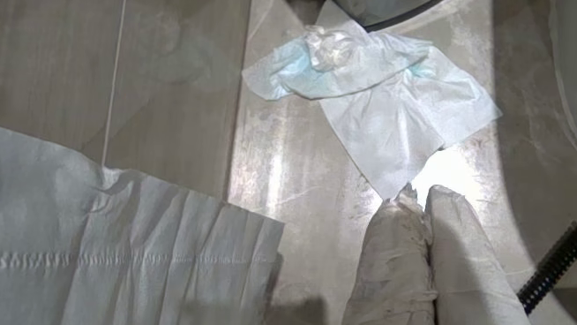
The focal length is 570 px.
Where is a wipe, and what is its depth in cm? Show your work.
Location: (403, 103)
Edge pixels: (338, 135), (416, 39)
Size in pixels = √((416 - 338)² + (135 - 39)²) = 124 px
Physical size ≈ 13.5 cm
Distance from the camera = focal length × physical size / size in pixels = 570 × 13.5 / 124 = 62.1 cm
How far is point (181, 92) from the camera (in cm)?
47.1
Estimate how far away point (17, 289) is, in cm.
11.3
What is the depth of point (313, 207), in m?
0.63
